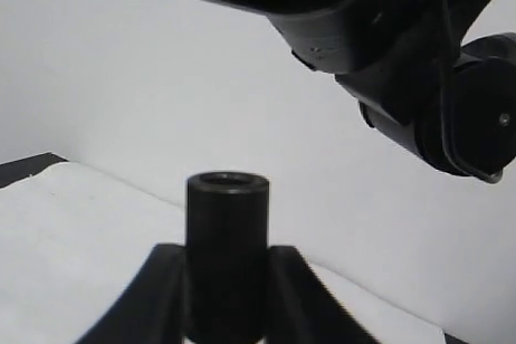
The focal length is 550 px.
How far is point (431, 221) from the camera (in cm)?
68.6
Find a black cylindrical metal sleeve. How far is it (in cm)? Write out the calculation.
Position in the image: (227, 219)
Opposite edges: (187, 261), (267, 261)
Span in pixels = 267 - 187 = 80 px
True span ≈ 1.6 cm
Depth = focal length * true span / span in pixels = 550 * 1.6 / 80 = 11.0 cm
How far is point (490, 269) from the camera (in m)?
0.67
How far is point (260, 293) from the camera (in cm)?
11.0
